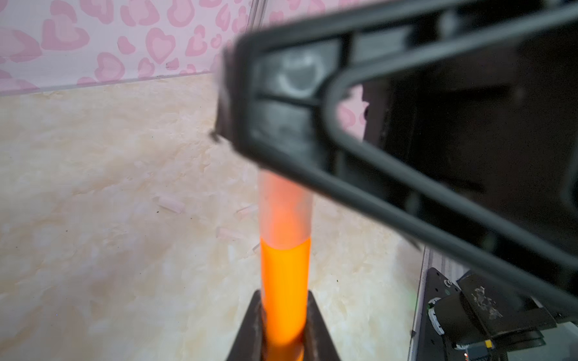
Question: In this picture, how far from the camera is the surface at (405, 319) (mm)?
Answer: 366 millimeters

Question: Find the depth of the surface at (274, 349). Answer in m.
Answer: 0.065 meters

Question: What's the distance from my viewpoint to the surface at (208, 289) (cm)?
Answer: 27.7 centimeters

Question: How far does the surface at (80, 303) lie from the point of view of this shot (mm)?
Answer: 221 millimeters

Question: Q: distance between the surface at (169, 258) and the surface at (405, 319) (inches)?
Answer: 14.8 inches

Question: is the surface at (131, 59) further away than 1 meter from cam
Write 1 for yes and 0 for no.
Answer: 0

